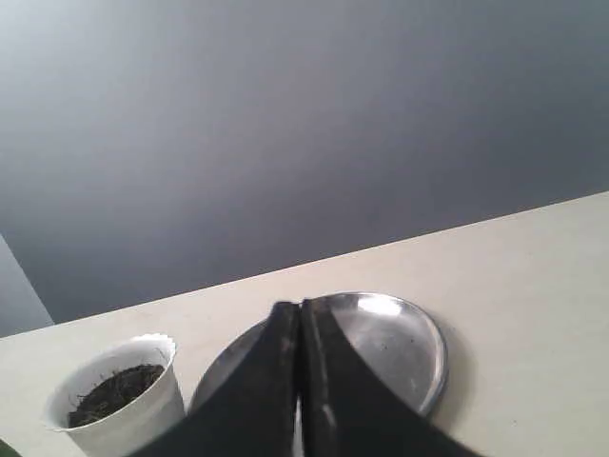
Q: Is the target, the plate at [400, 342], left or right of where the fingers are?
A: Right.
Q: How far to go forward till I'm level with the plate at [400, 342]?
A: 29.4 cm.
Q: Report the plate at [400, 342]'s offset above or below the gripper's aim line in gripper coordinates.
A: 21.9 cm down.
